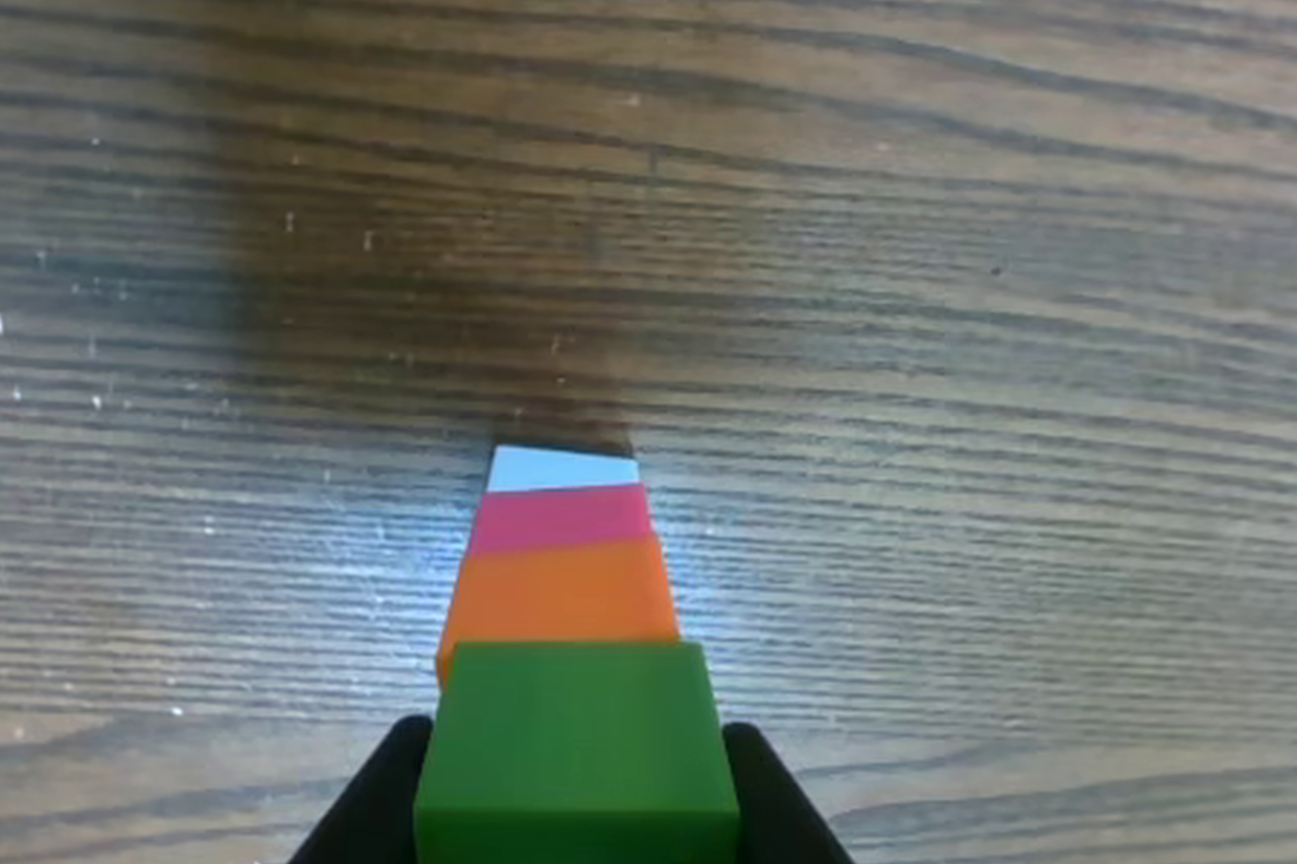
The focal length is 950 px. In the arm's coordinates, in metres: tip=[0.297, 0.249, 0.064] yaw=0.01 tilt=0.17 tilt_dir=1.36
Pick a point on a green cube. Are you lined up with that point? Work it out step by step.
Green cube: pixel (579, 819)
Spot straight below the gripper: (573, 774)
Gap right in the picture ≈ -0.001 m
Gap up in the picture ≈ 0.015 m, ignoring height (the point only appears below the landing spot because of the viewpoint)
Picture right, in the arm's axes = (cos(yaw), sin(yaw)) = (cos(0.01), sin(0.01)) = (1.000, 0.010)
Picture up, in the arm's axes = (-sin(yaw), cos(yaw)) = (-0.010, 1.000)
Move = gap right × picture right + gap up × picture up = -0.001 × (1.000, 0.010) + 0.015 × (-0.010, 1.000) = (-0.001, 0.015) m
New position = tip + move = (0.297, 0.249) + (-0.001, 0.015) = (0.296, 0.264) m
Length of the move = √((-0.001)² + 0.015²) = 0.015 m
Lined up (within 0.02 m)? 0.015 < 0.02, so yes
